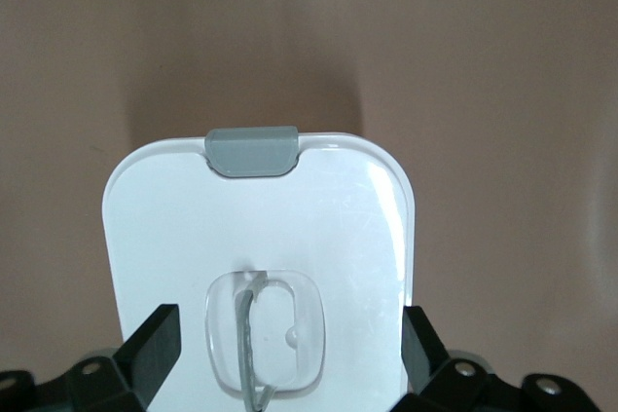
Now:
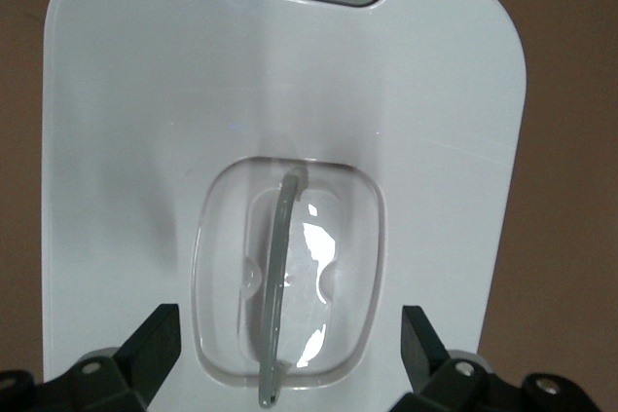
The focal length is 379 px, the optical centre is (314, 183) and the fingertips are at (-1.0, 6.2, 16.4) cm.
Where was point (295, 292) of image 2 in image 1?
[272, 344]
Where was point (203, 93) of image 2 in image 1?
[195, 241]
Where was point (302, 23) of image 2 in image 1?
[246, 192]
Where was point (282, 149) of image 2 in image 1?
[248, 265]
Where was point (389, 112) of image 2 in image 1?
[312, 235]
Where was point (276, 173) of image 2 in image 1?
[248, 279]
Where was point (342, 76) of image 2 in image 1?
[277, 218]
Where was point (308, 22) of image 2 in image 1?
[249, 191]
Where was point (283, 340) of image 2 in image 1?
[269, 371]
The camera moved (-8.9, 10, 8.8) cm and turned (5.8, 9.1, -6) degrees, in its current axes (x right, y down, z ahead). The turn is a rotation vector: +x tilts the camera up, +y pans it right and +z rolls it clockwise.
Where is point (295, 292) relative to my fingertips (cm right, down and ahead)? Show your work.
Same point in image 1: (272, 344)
Lens distortion: small
Corrected for the turn = (272, 344) rotated by (-5.8, -9.1, 6) degrees = (185, 389)
Shift in x = 185 - 295 = -110 px
Pixels from centre = 185 - 314 = -129 px
Depth = (focal length * move right - pixels from centre * move ahead) / shift = (379 * (-8.9) - (-129) * 8.8) / (-110) = (-3373.1 - (-1135.2)) / (-110) = -2237.9 / (-110) = 20.3 cm
Right of the camera = (x - centre x) * depth / focal length = (295 - 314) * 20.3 / 379 = -1.0 cm
Down from the camera = (y - centre y) * depth / focal length = (292 - 183) * 20.3 / 379 = 5.8 cm
Offset = (right, down, depth) - fingertips = (-1.0, 5.8, 20.3) - (-1.0, 6.2, 16.4) = (0.0, -0.4, 3.9) cm
Between the fingers? no
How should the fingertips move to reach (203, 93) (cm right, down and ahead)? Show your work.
Same point in image 1: (195, 241)
Lens distortion: small
Corrected for the turn = (195, 241) rotated by (-5.8, -9.1, 6) degrees = (113, 269)
Shift in y = 269 - 93 = 176 px
Pixels from centre = 269 - 183 = 86 px
Depth = (focal length * move down - pixels from centre * move ahead) / shift = (379 * 10 - 86 * 8.8) / 176 = (3790 - 756.8) / 176 = 3033.2 / 176 = 17.2 cm
Right of the camera = (x - centre x) * depth / focal length = (203 - 314) * 17.2 / 379 = -5.0 cm
Down from the camera = (y - centre y) * depth / focal length = (93 - 183) * 17.2 / 379 = -4.1 cm
Offset = (right, down, depth) - fingertips = (-5.0, -4.1, 17.2) - (-1.0, 6.2, 16.4) = (-4.0, -10.3, 0.8) cm
Between the fingers? no
